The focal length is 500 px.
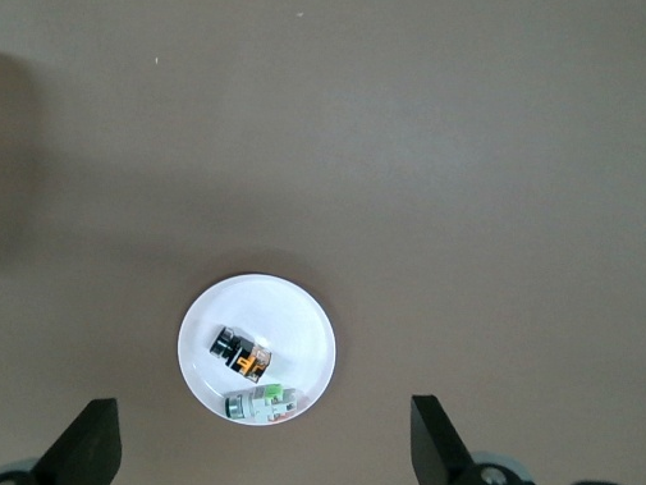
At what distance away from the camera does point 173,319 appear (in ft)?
1.918

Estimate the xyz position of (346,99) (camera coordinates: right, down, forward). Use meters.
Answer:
(0.025, -0.160, 0.549)

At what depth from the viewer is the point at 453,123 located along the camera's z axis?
0.557 m

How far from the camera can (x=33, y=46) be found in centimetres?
52.6

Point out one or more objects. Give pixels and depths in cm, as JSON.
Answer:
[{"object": "plate", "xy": [301, 320], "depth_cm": 58.3}, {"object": "switch", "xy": [242, 352], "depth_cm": 55.7}]

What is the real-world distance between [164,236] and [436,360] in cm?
35.4

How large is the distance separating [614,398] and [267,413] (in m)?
0.418

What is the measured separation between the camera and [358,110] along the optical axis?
55.1 cm

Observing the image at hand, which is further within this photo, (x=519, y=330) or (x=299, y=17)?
(x=519, y=330)

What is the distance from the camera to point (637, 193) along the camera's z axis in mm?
577

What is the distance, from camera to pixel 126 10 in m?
0.524

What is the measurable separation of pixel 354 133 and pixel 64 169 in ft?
1.100

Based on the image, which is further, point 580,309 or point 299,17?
point 580,309

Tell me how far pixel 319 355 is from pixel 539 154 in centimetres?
34.2

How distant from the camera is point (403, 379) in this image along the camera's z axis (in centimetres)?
60.6

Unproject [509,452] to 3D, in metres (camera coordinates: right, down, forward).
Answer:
(0.229, 0.258, 0.626)

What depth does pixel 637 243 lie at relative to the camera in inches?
23.11
